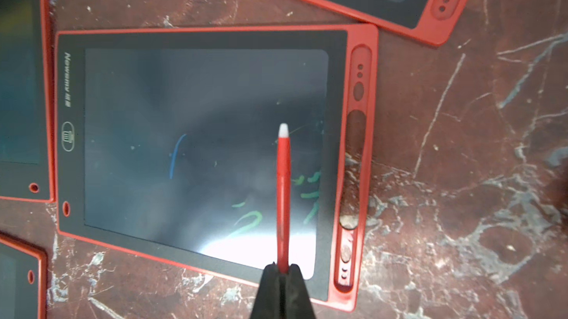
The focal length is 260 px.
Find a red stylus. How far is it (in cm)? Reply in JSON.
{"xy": [283, 150], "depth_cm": 8.4}
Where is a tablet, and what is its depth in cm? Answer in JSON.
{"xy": [174, 102], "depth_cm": 16.8}
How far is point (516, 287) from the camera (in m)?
0.124
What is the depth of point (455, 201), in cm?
12.9
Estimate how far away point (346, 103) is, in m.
0.138
